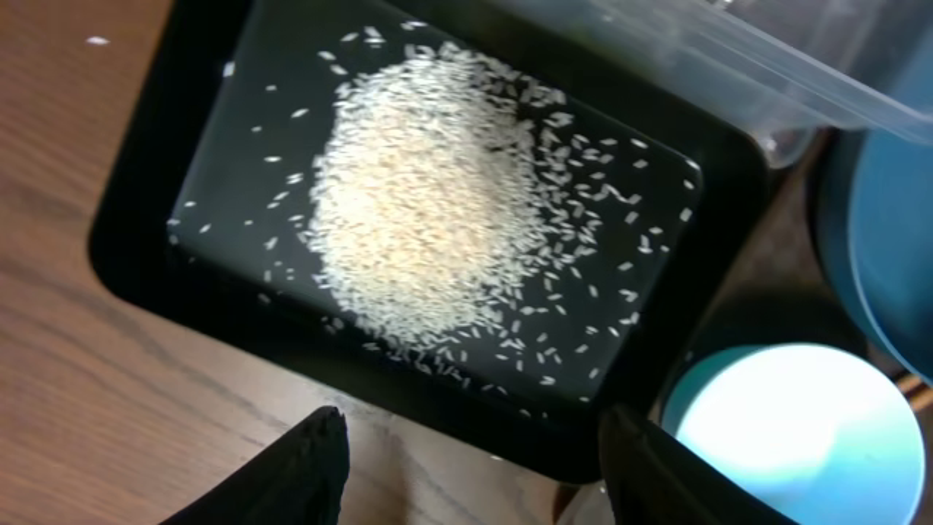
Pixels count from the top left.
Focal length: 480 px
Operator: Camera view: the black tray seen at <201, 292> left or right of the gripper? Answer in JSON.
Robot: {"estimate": "left"}
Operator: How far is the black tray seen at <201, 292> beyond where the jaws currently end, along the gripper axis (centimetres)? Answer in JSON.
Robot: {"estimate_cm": 14.5}
